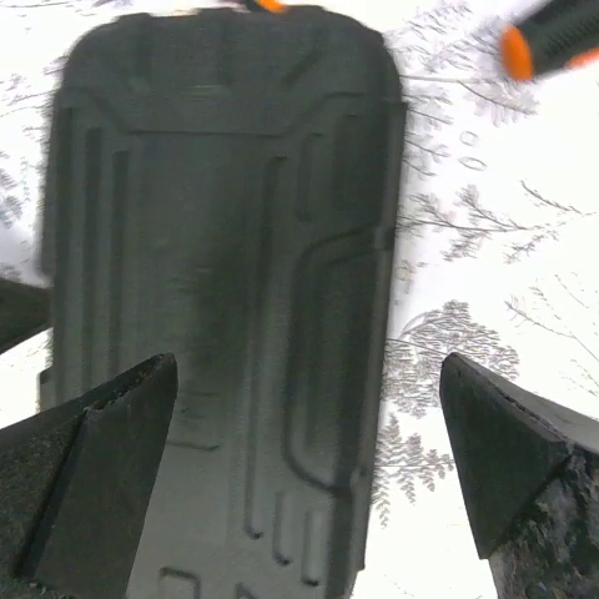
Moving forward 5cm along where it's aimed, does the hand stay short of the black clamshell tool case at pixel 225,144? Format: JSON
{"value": true}
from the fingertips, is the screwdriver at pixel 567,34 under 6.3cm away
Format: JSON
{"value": false}
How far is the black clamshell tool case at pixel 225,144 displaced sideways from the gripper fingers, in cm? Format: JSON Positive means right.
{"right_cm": -3.0}
